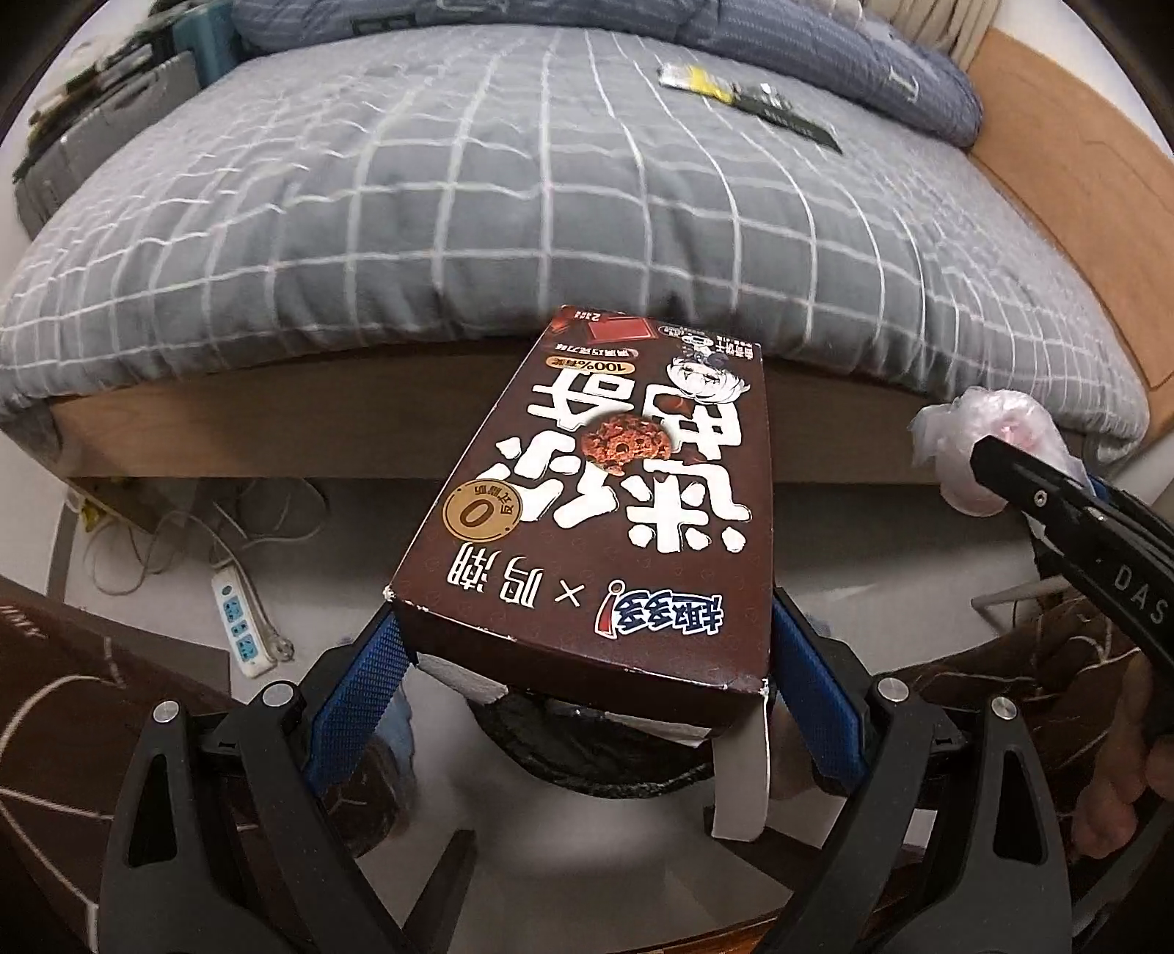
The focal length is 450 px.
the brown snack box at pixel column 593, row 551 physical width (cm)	8.9
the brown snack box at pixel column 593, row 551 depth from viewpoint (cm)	10.7
